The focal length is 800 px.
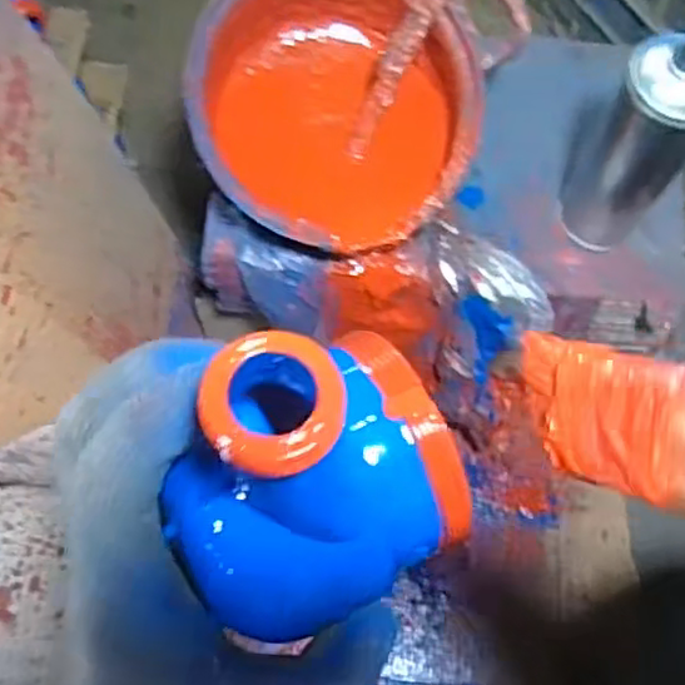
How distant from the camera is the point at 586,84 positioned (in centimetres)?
68.8

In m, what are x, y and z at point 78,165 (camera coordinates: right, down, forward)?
(-0.187, -0.120, 0.594)

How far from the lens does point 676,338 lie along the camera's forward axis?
3.014 ft

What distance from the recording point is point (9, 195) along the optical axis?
50.8cm

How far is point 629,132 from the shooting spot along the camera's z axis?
1.849 feet

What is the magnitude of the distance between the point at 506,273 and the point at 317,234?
0.487 ft

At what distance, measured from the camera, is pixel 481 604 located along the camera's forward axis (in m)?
0.75

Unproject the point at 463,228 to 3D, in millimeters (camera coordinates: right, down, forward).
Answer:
(97, -85, 653)

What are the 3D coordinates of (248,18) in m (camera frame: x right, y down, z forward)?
(-0.067, -0.228, 0.617)

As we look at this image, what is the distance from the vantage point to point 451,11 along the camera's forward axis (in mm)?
595

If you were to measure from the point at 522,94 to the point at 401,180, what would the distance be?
0.440 ft

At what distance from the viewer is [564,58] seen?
0.70 metres

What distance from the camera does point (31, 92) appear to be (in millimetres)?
536

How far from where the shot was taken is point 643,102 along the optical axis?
52.2 cm

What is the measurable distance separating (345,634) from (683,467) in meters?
0.11
